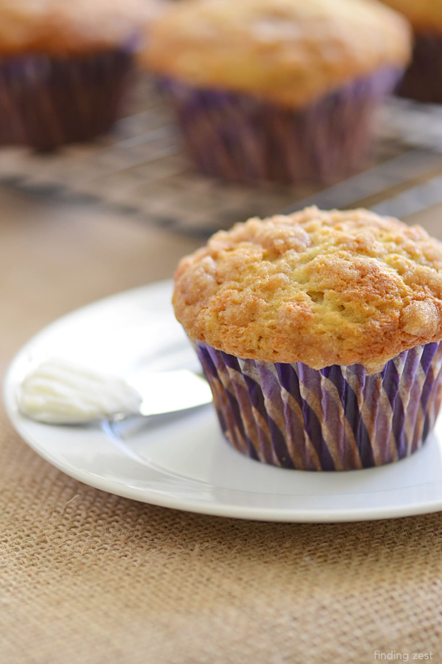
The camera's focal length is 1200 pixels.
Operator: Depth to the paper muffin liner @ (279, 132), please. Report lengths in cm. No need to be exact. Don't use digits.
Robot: Forty centimetres
